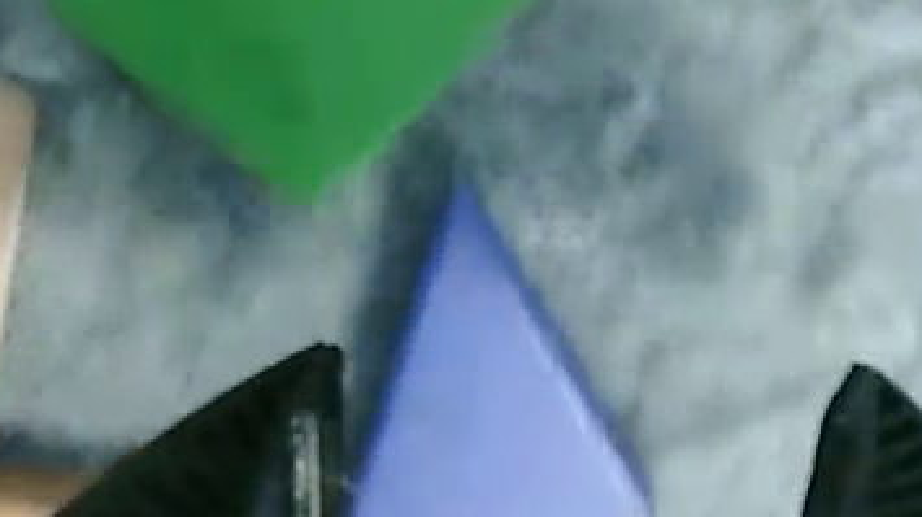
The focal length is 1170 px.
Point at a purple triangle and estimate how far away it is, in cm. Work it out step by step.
Position in the image: (494, 476)
Edges: (380, 413), (647, 498)
Span in the image = sqrt((647 - 380)^2 + (498 - 413)^2) = 280 px
True span: about 3.4 cm
Depth = focal length * true span / span in the image = 1170 * 3.4 / 280 = 14.2 cm
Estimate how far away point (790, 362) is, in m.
0.137
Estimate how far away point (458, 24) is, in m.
0.114
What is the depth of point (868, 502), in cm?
9.8
